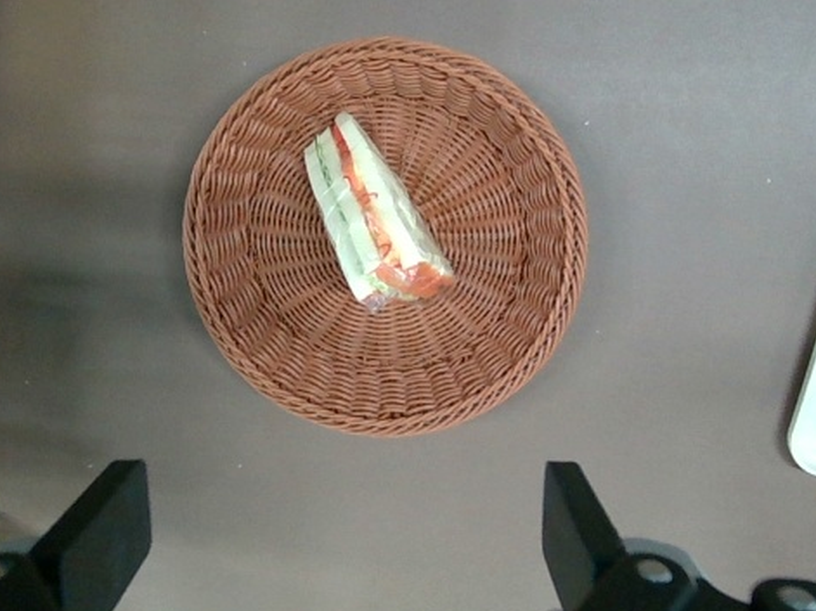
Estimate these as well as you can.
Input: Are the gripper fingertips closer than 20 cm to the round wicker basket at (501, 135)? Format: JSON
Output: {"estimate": false}
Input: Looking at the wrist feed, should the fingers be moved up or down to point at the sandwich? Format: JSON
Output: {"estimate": "up"}
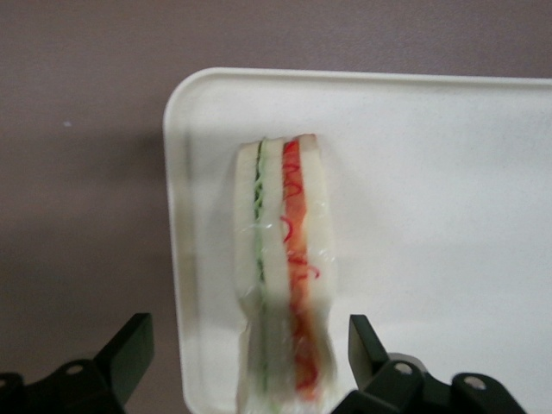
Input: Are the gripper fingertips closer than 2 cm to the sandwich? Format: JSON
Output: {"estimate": false}
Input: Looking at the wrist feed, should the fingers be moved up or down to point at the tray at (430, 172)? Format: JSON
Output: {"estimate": "up"}
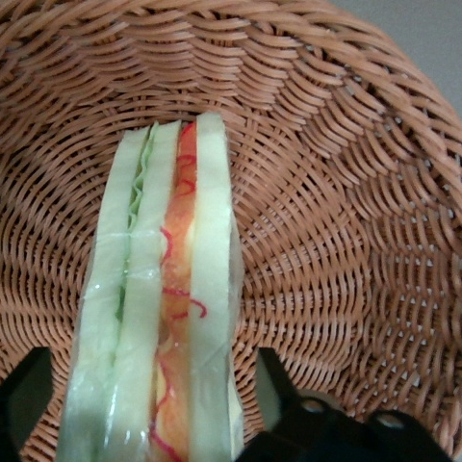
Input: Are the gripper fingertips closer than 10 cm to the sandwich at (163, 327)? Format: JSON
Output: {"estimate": true}
